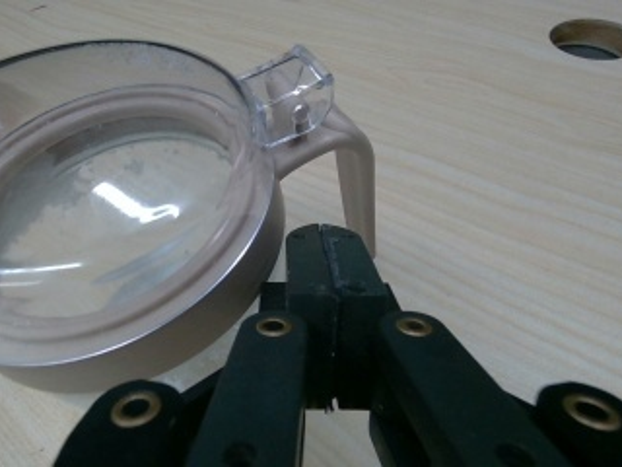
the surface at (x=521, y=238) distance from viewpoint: 18.7cm.
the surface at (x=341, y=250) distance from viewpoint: 9.4cm.
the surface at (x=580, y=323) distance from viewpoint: 16.2cm.
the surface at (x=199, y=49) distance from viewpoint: 30.7cm.
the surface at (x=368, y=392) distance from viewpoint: 7.9cm.
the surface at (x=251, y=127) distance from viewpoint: 8.8cm.
